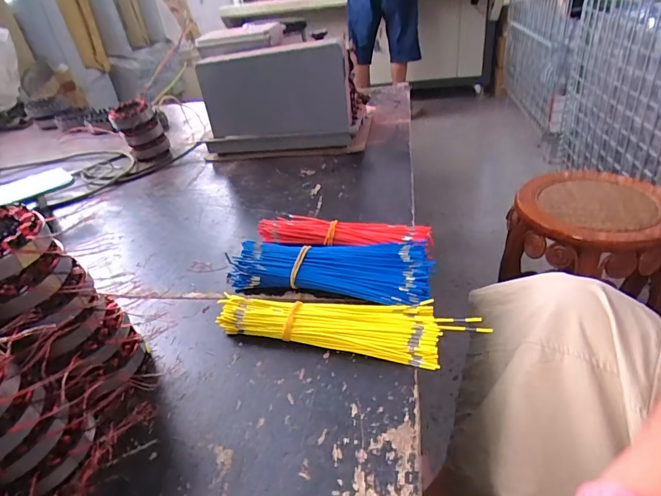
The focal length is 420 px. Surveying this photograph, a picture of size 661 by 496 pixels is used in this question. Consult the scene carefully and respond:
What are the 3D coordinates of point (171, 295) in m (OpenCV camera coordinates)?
(-0.204, 0.061, 0.544)

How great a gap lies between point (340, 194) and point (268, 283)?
256mm

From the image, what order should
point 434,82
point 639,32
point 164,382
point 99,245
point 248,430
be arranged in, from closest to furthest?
point 248,430
point 164,382
point 99,245
point 639,32
point 434,82

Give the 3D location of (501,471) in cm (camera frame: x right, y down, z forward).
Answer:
(16.5, 21.6, 40.7)

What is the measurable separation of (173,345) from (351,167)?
1.557 ft

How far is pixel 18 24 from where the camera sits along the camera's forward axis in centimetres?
153.7

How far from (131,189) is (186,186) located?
0.360 ft

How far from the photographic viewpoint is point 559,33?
5.564 feet

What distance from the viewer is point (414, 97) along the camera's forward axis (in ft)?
8.228

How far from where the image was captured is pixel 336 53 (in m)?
0.787

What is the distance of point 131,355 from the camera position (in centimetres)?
43.6

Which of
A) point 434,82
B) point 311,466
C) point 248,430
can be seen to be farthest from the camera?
point 434,82

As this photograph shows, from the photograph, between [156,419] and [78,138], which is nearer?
[156,419]

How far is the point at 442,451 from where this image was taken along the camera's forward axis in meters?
0.919

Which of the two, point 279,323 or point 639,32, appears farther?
point 639,32

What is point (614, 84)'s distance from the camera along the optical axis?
3.759 feet

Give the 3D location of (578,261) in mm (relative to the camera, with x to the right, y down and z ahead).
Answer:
(510, 27, 867)

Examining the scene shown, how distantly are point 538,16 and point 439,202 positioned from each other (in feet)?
3.418

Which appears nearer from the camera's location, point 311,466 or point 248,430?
point 311,466

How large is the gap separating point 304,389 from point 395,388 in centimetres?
8.7

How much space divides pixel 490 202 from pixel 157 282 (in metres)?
1.342

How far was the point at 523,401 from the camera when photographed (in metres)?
0.435

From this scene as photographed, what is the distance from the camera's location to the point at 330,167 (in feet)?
2.687
